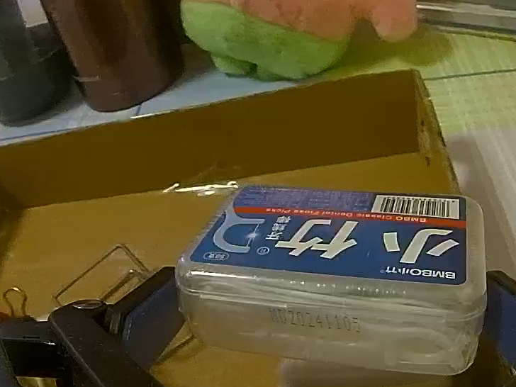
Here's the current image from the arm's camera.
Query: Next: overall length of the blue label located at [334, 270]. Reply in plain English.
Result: The physical length of the blue label located at [334, 270] comes to roughly 6.3 centimeters.
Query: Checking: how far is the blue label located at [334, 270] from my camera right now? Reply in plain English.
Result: From where the picture was taken, the blue label located at [334, 270] is about 11.6 centimeters away.
